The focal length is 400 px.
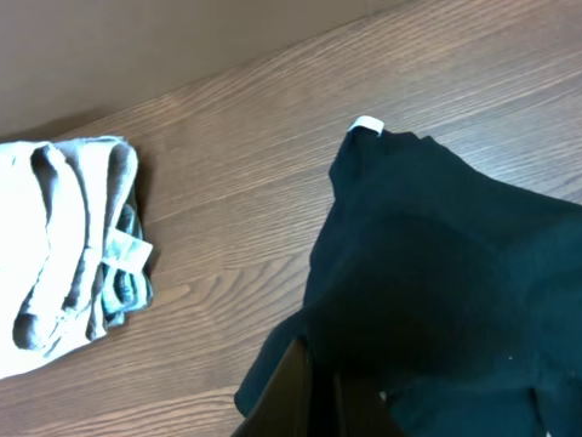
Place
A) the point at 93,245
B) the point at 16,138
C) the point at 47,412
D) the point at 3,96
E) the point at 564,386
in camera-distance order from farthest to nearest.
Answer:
the point at 16,138 > the point at 47,412 > the point at 3,96 > the point at 93,245 > the point at 564,386

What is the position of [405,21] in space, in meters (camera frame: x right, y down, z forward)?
(0.134, -0.231, 0.449)

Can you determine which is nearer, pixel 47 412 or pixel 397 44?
pixel 397 44

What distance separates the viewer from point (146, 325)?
0.483m

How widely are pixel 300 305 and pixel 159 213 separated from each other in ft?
0.702

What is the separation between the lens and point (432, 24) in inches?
17.25

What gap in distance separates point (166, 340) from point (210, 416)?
10.0 cm

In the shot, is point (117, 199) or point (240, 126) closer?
point (117, 199)

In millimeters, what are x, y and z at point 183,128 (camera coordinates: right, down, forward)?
(-135, -115, 515)

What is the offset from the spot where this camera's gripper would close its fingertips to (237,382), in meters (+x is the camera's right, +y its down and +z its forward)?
(-0.066, 0.146, 0.342)

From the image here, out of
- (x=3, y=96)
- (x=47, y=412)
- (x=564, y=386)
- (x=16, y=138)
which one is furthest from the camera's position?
(x=16, y=138)

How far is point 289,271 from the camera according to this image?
439mm

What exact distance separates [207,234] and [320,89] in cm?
21.8

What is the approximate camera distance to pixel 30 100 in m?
0.480

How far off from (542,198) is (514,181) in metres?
0.032

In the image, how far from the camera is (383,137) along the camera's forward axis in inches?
16.78

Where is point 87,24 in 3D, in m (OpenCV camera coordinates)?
(-0.189, -0.181, 0.386)

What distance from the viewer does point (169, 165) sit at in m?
0.512

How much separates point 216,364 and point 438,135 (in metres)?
0.353

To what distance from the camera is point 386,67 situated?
0.446 metres

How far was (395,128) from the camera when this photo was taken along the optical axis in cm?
43.1

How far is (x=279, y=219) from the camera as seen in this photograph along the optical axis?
1.491 ft

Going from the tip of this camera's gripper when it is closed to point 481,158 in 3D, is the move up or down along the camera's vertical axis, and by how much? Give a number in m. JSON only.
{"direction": "up", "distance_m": 0.097}

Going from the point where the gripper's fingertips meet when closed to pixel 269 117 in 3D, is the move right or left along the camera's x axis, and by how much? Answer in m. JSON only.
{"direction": "left", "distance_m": 0.033}

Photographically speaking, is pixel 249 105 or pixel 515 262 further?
pixel 249 105

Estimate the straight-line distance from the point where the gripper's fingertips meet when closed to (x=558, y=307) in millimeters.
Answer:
312
